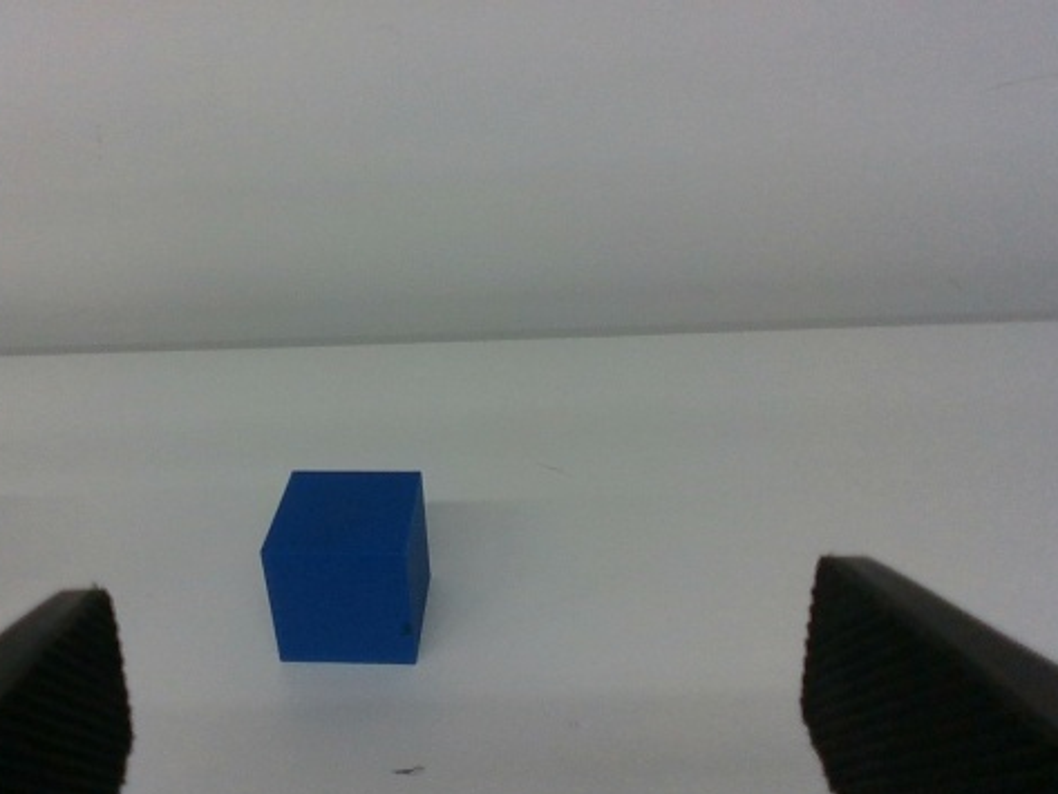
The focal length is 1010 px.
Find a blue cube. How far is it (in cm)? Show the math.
Position in the image: (345, 546)
Edge pixels: (345, 473), (345, 660)
Apparent span = 660 - 473 = 187 px
Physical span ~ 6.8 cm
Distance = focal length * physical span / apparent span = 1010 * 6.8 / 187 = 36.7 cm
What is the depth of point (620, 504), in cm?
44.7
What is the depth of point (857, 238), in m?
0.62
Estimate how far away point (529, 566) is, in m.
0.41
